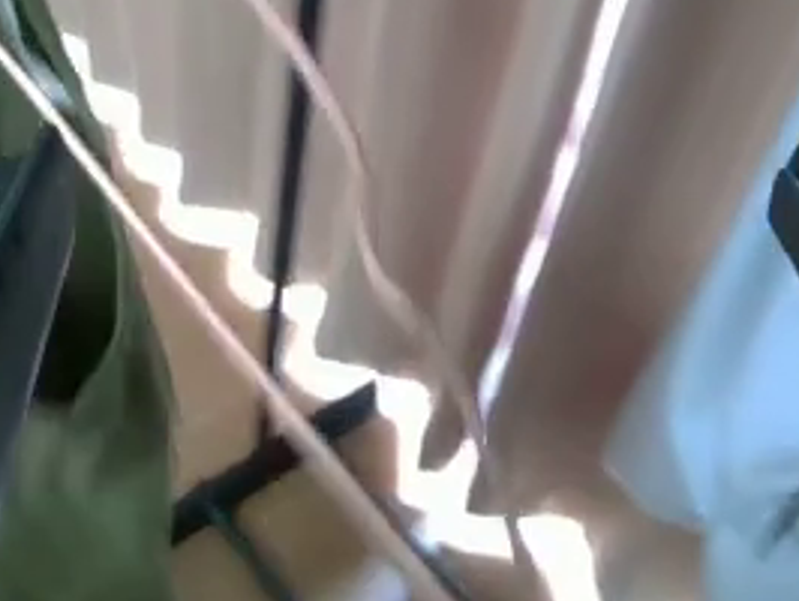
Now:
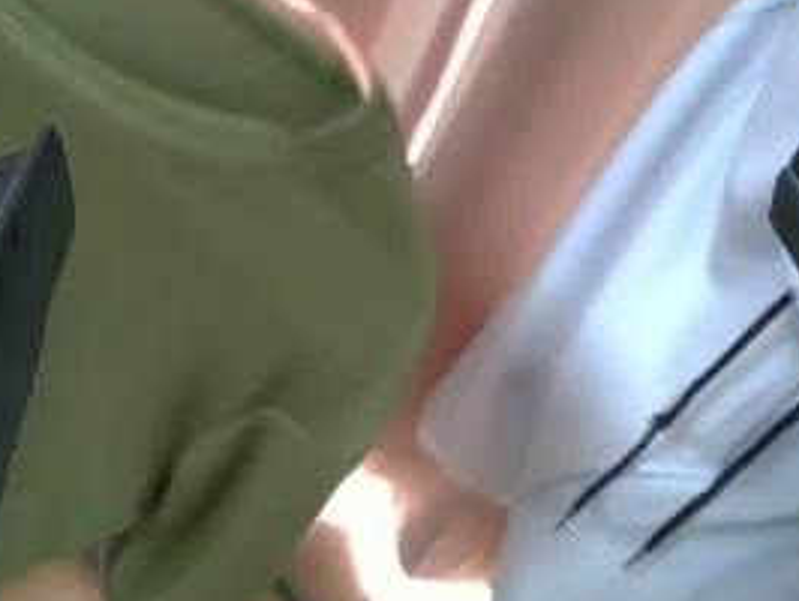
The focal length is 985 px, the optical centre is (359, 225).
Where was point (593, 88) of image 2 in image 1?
[736, 91]
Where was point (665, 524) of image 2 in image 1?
out of view
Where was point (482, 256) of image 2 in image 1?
[644, 276]
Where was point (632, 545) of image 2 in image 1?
out of view
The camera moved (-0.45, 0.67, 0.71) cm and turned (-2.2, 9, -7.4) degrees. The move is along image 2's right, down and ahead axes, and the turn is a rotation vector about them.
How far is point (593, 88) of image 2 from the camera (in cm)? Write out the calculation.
Same point in image 1: (736, 91)
Lens distortion: small
Without the rotation = (736, 91) rotated by (2.2, -9, 7.4) degrees = (585, 98)
Disparity in y = 98 - 88 = 10 px
Pixels from centre = 98 - 225 = -127 px
Depth = (focal length * move down - pixels from centre * move ahead) / disparity = (985 * 0.67 - (-127) * 0.71) / 10 = (659.95 - (-90.17)) / 10 = 750.12 / 10 = 75.0 cm
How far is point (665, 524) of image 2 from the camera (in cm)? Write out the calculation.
Same point in image 1: out of view, so can't triangulate
Depth ~ 45.7 cm
